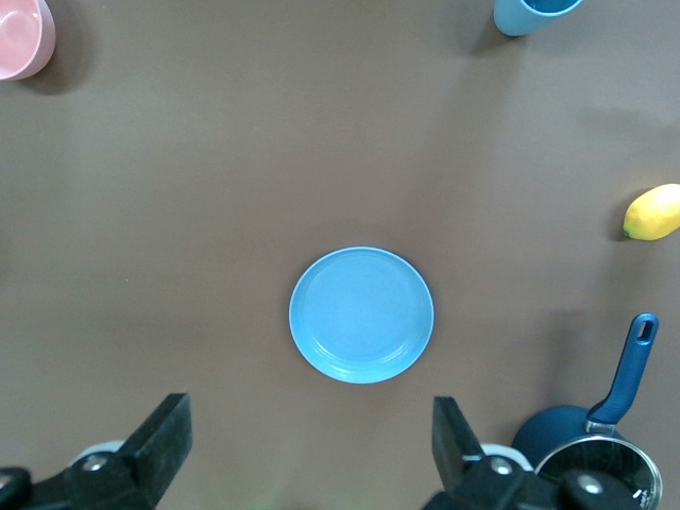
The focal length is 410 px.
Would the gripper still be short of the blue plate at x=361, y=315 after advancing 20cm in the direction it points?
Yes.

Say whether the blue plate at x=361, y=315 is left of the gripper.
No.

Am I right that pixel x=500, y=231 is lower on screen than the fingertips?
No.

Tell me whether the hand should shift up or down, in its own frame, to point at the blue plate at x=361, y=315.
Down.

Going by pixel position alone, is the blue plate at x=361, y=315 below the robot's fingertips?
No.

